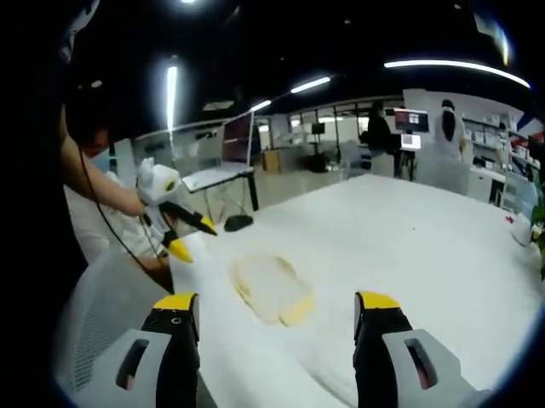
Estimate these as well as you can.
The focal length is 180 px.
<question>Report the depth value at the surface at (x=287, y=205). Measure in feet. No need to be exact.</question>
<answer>2 ft</answer>
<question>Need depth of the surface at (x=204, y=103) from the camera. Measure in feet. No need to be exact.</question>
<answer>12 ft</answer>
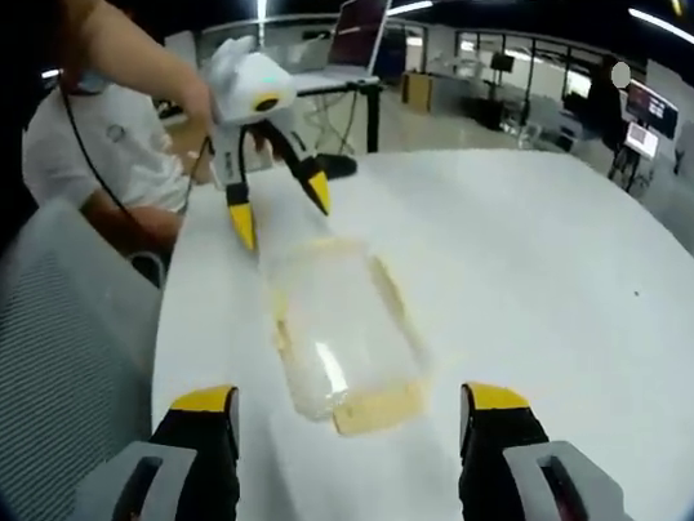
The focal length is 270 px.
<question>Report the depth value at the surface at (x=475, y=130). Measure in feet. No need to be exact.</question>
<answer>11 ft</answer>
